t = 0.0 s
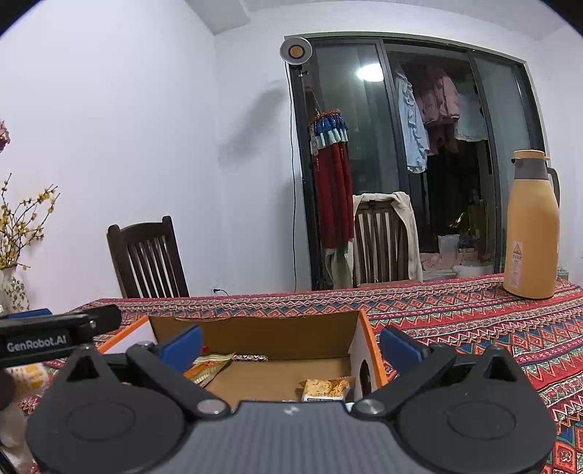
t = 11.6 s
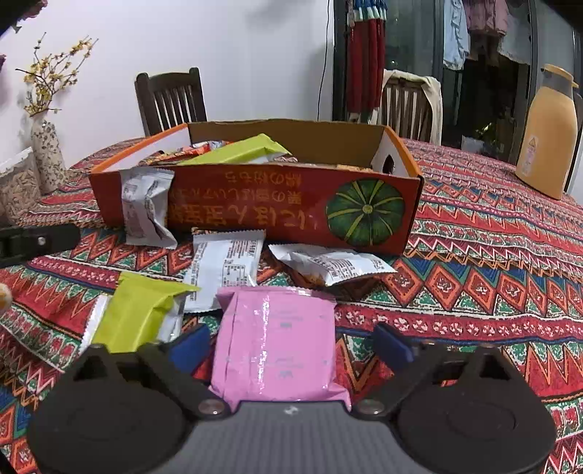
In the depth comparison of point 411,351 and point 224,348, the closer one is point 411,351.
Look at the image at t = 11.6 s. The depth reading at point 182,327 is 16.1 cm.
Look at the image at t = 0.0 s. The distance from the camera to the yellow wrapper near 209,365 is 33.0 cm.
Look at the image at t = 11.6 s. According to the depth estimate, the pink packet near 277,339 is 11.9 cm from the camera.
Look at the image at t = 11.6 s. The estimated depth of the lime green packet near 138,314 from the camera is 11.9 cm.
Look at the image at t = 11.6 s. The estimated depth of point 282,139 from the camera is 37.9 cm.
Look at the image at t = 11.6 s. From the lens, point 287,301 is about 13.4 cm away.
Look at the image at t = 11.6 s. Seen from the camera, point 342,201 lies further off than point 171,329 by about 5.3 cm.
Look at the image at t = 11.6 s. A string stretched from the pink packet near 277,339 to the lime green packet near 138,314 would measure 7.1 cm.
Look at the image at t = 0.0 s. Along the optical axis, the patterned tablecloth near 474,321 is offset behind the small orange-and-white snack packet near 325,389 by 12.5 cm.
